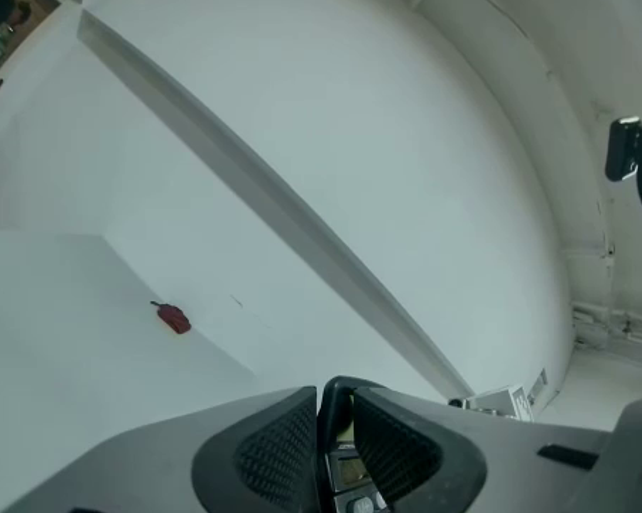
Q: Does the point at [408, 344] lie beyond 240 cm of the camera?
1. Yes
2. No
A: 2. No
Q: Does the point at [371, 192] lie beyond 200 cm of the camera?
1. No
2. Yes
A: 1. No
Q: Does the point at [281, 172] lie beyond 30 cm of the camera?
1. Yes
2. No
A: 1. Yes
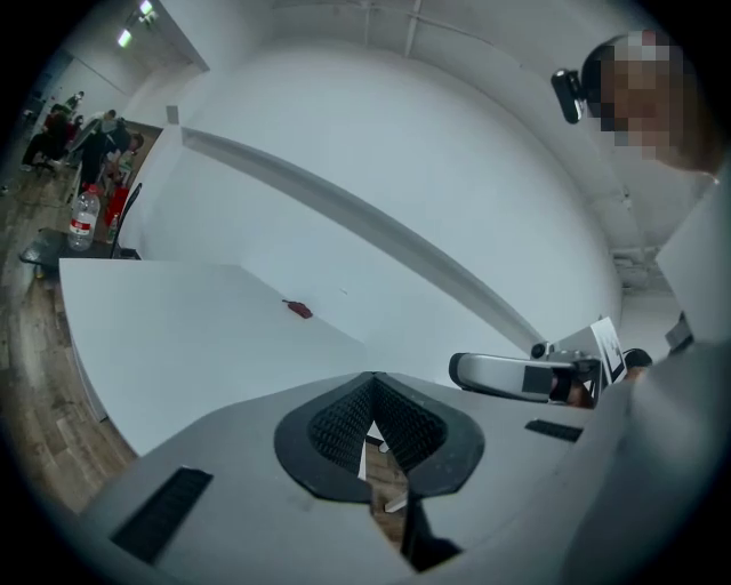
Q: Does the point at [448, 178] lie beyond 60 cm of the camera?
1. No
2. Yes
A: 2. Yes
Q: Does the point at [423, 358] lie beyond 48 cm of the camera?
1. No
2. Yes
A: 2. Yes
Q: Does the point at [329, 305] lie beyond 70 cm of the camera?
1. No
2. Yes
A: 2. Yes
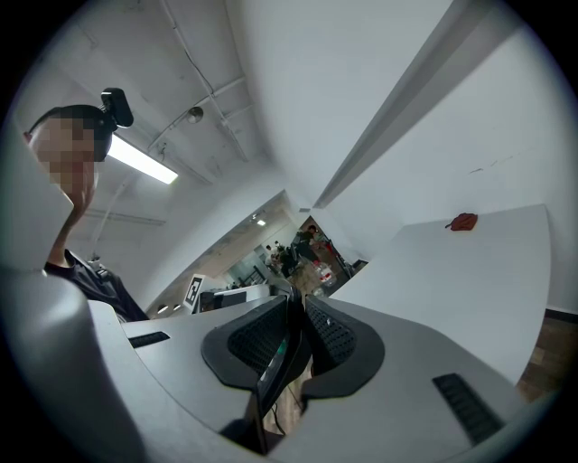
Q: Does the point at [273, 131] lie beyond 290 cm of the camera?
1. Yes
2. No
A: 2. No
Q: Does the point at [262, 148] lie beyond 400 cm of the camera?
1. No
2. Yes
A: 1. No
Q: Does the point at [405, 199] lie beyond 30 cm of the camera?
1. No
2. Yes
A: 2. Yes
